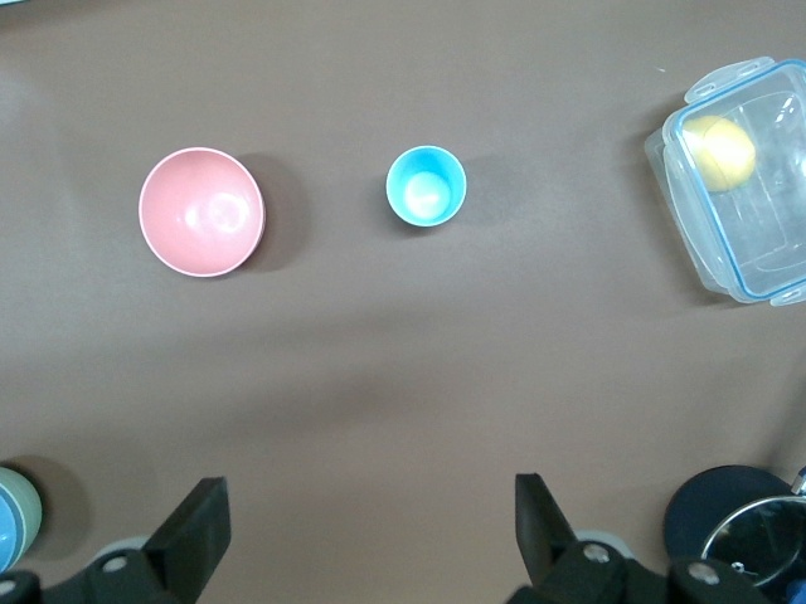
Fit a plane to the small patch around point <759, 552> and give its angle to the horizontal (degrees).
~4 deg
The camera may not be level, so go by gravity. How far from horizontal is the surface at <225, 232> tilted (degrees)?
~7 deg
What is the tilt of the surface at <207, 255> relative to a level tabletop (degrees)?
~29 deg
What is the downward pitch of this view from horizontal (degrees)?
~83 deg
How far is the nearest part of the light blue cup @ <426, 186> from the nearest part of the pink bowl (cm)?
~13.4 centimetres
